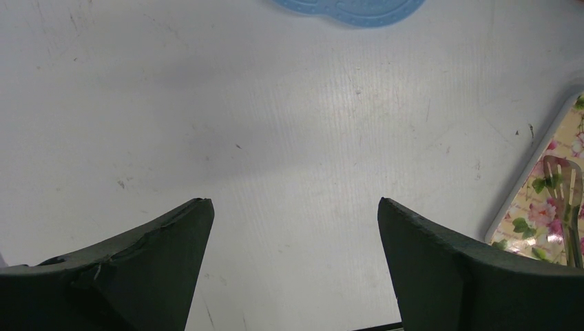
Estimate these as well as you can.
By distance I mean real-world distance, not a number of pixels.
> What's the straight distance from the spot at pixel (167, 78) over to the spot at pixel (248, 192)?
Approximately 14.1 cm.
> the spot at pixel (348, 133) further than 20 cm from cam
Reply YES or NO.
YES.
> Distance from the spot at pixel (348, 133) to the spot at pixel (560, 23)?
Approximately 23.4 cm.
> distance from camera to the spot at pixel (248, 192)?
Approximately 33.1 cm.
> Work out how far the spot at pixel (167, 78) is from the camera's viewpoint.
Approximately 29.2 cm.
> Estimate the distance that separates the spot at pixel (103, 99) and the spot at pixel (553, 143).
Approximately 47.9 cm.
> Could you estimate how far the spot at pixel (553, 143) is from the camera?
Approximately 32.6 cm.
